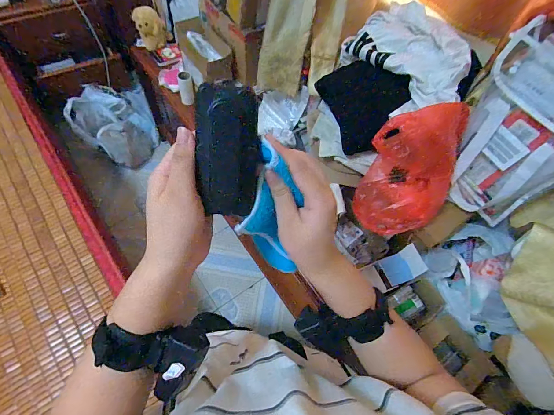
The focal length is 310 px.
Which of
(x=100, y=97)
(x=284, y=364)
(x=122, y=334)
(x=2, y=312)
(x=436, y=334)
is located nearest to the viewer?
(x=122, y=334)

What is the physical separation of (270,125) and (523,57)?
613mm

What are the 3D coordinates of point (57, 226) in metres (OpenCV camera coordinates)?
(-0.637, 0.056, 0.896)

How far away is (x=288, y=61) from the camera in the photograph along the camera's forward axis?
794mm

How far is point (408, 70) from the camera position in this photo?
0.628 metres

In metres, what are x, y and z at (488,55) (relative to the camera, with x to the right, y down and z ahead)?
(0.444, -0.319, 0.658)

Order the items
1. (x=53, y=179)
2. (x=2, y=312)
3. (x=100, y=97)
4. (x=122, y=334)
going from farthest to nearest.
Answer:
(x=100, y=97) → (x=53, y=179) → (x=2, y=312) → (x=122, y=334)

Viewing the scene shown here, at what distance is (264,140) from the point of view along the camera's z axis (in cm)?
26.3

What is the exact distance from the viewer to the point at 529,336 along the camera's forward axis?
596mm

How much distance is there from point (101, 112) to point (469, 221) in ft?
5.173

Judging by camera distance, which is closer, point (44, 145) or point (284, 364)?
point (284, 364)

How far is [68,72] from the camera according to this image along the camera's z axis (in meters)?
1.569

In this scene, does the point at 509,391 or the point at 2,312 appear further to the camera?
the point at 2,312

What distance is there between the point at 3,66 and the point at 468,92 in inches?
61.81

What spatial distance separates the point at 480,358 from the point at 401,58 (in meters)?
0.643

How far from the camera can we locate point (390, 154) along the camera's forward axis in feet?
2.078

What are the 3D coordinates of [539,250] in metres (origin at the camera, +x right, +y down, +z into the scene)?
(0.474, 0.078, 0.551)

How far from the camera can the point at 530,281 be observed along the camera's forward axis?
554mm

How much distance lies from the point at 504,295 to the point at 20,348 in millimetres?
1109

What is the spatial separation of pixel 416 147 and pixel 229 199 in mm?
483

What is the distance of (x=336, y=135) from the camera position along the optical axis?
74.6 cm

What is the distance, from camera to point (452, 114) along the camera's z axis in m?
0.588

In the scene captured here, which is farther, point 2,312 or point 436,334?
point 2,312
